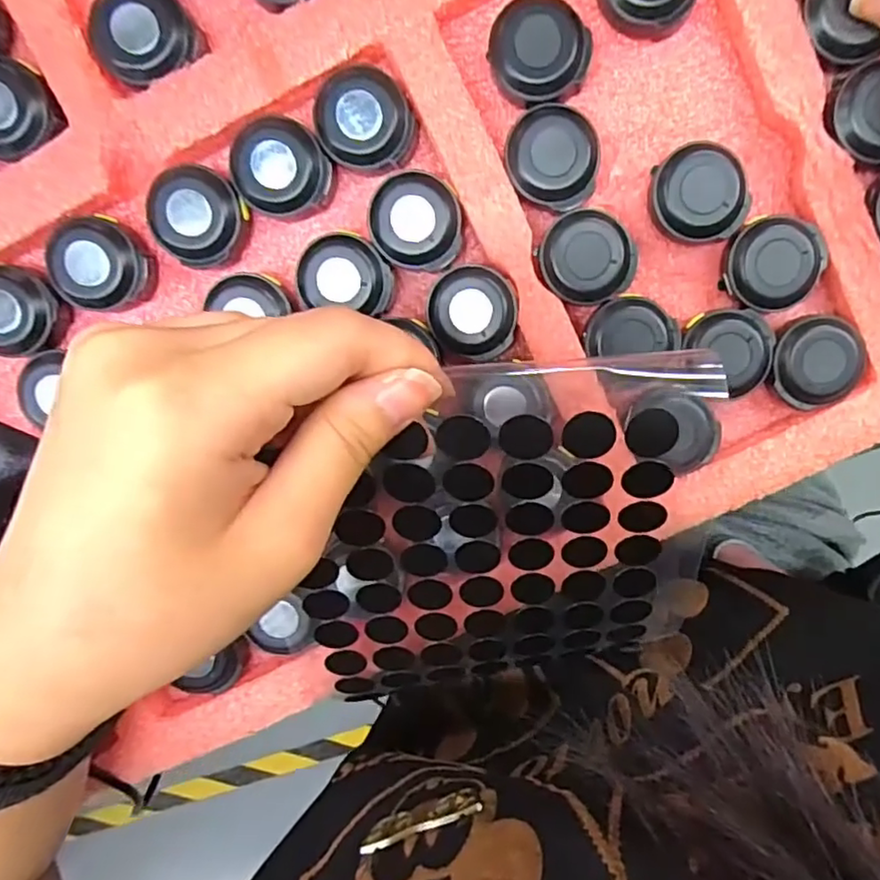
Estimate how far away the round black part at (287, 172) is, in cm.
19.6
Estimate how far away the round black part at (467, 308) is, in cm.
20.1
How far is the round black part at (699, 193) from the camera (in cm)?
19.8
